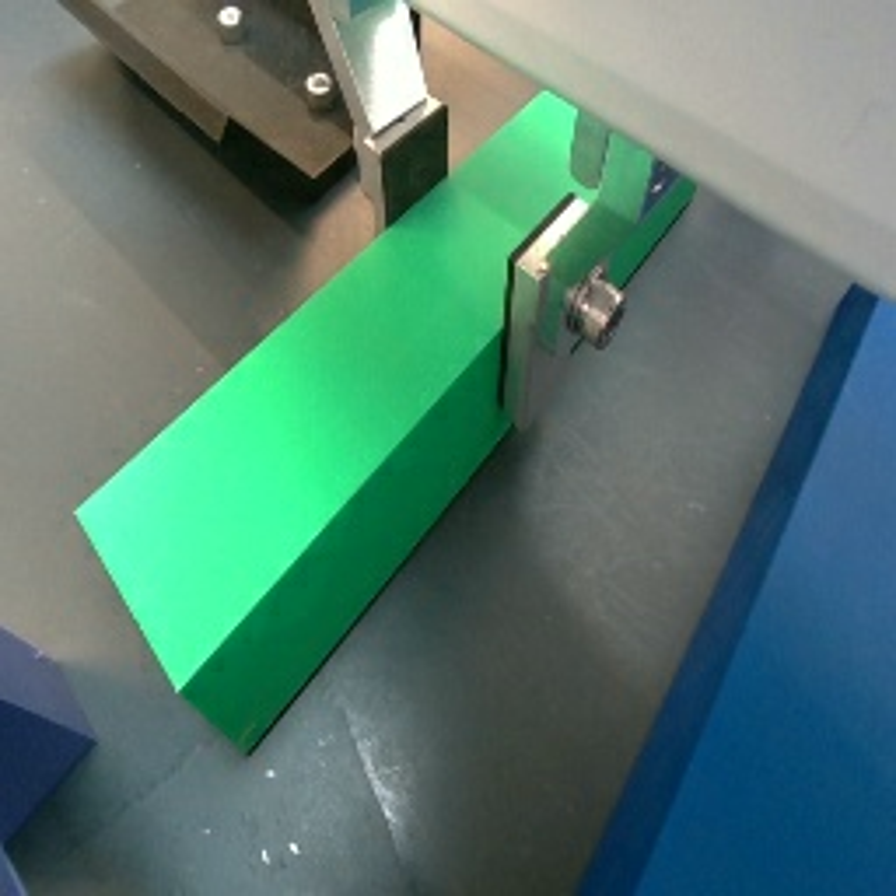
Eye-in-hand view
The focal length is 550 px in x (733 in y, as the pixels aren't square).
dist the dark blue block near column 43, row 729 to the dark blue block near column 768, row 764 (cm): 13.2
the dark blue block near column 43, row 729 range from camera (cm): 10.4
